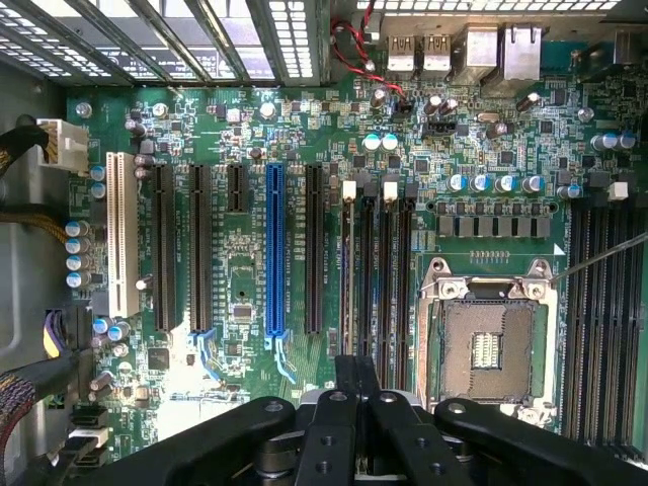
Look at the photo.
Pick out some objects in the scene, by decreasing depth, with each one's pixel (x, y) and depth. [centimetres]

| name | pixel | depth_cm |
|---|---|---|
| silver capacitor | [104, 379] | 21.7 |
| green computer motherboard | [311, 226] | 21.4 |
| blue PCIe slot | [274, 325] | 21.3 |
| black PCIe slot | [405, 216] | 21.2 |
| black PCIe slot | [385, 215] | 21.2 |
| black PCIe slot | [368, 212] | 21.1 |
| black PCIe slot | [314, 173] | 21.0 |
| black RAM slot | [238, 186] | 21.0 |
| black PCIe slot | [163, 235] | 20.8 |
| black PCIe slot | [199, 175] | 20.8 |
| silver capacitor | [572, 191] | 20.7 |
| silver capacitor | [603, 142] | 20.7 |
| silver capacitor | [478, 183] | 20.6 |
| silver capacitor | [532, 184] | 20.6 |
| silver capacitor | [505, 183] | 20.6 |
| silver capacitor | [134, 127] | 20.3 |
| silver capacitor | [494, 131] | 20.3 |
| white PCI slot | [122, 185] | 20.2 |
| silver capacitor | [432, 104] | 20.1 |
| white power connector | [72, 141] | 19.8 |

